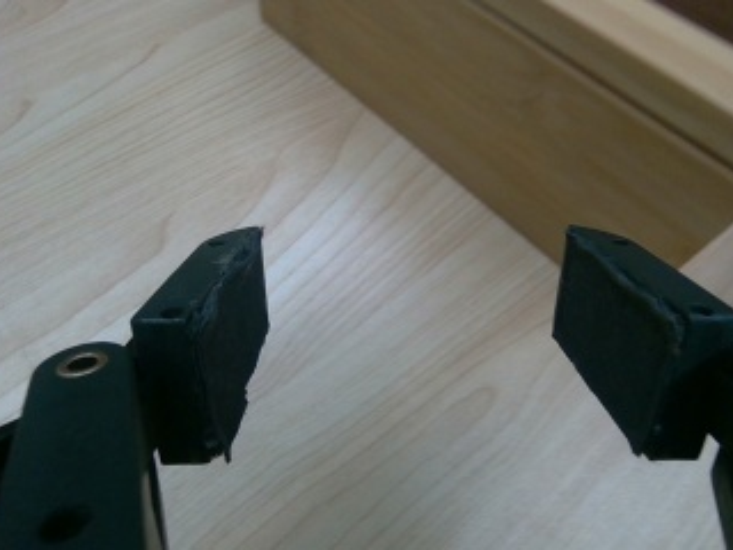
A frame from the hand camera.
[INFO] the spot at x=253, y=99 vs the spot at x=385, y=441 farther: The spot at x=253, y=99.
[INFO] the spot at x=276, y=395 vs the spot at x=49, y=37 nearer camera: The spot at x=276, y=395.
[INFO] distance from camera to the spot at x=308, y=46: 24.2 centimeters.
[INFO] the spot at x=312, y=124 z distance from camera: 22.6 centimeters.
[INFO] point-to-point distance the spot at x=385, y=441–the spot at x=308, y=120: 14.5 centimeters.
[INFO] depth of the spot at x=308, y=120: 22.7 centimeters.
